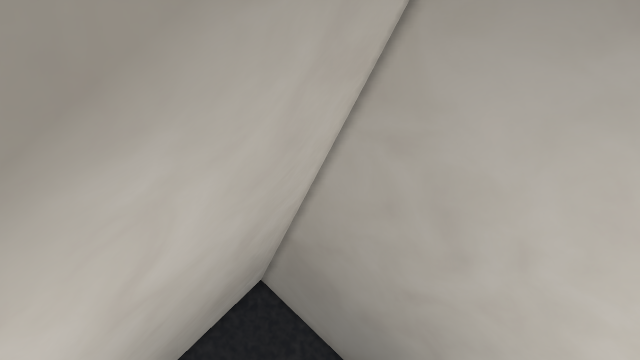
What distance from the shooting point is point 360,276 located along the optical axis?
6.811 feet

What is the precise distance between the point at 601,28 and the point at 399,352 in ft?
5.680

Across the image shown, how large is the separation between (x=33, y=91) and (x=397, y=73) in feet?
3.514

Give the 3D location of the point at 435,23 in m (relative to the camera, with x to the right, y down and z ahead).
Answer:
(0.308, -0.417, 1.200)

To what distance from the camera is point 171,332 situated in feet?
5.868

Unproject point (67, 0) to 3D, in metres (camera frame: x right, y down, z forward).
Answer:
(-0.231, -0.164, 0.412)

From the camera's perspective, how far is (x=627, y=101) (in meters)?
1.018

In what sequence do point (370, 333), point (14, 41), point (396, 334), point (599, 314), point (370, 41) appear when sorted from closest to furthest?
point (14, 41) < point (370, 41) < point (599, 314) < point (396, 334) < point (370, 333)

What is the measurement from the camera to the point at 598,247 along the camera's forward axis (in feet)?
4.120

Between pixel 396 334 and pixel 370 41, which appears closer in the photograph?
pixel 370 41

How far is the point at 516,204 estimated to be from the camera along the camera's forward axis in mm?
1346

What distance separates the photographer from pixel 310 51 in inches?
36.57

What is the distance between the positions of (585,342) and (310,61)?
1.282 m

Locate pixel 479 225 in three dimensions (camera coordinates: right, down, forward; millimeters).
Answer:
(523, 149, 1478)

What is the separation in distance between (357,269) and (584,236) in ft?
3.317

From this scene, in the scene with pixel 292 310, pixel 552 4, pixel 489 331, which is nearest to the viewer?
pixel 552 4

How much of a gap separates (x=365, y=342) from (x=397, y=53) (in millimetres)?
1626

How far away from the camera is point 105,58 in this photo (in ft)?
1.632

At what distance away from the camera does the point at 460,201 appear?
4.833ft

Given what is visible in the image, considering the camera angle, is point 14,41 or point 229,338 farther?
point 229,338

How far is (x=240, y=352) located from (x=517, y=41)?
213.1cm

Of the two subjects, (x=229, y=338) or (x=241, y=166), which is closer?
(x=241, y=166)

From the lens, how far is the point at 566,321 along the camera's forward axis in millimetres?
1467
